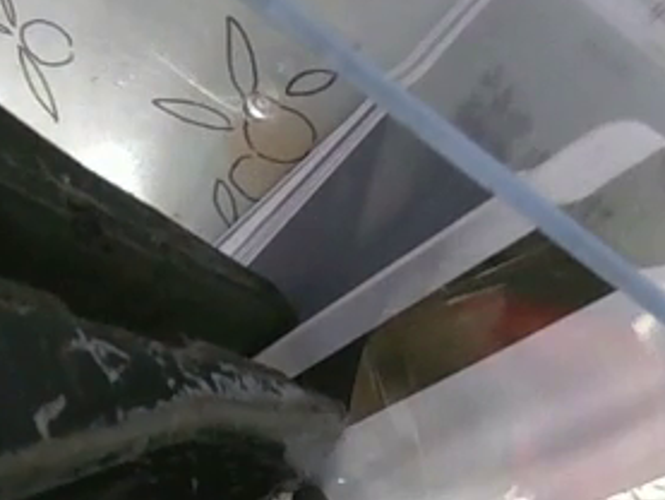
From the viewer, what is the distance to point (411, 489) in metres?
0.14

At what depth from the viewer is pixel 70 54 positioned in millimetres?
136

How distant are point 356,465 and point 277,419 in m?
0.04

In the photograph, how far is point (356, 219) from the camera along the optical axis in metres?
0.13

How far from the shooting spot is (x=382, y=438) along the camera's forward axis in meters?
0.13

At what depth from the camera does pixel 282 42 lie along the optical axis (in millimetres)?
129

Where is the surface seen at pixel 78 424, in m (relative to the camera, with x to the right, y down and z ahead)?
(-0.015, 0.011, 0.062)

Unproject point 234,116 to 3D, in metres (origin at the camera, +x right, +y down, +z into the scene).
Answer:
(-0.013, -0.017, 0.138)

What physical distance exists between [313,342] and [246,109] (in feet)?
0.11

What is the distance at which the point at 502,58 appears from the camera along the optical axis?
0.378 feet

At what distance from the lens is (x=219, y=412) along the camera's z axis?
84 millimetres

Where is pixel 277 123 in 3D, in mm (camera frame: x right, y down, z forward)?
(-7, -16, 137)

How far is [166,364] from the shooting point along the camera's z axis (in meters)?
0.08

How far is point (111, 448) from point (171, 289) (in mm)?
33

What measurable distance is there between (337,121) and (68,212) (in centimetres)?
5.8

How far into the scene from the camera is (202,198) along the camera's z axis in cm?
14.7
